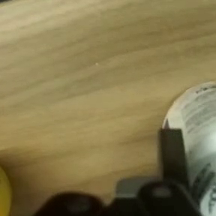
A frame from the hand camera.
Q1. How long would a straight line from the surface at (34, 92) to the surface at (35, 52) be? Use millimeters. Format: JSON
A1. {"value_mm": 17}

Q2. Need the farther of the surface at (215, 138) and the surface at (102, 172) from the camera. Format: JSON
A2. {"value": "surface at (102, 172)"}

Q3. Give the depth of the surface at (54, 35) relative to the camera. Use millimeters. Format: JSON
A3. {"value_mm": 223}

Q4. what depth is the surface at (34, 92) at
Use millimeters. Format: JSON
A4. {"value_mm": 230}

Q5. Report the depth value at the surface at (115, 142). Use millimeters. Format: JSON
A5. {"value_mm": 235}

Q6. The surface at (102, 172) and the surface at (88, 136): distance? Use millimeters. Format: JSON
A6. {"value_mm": 17}

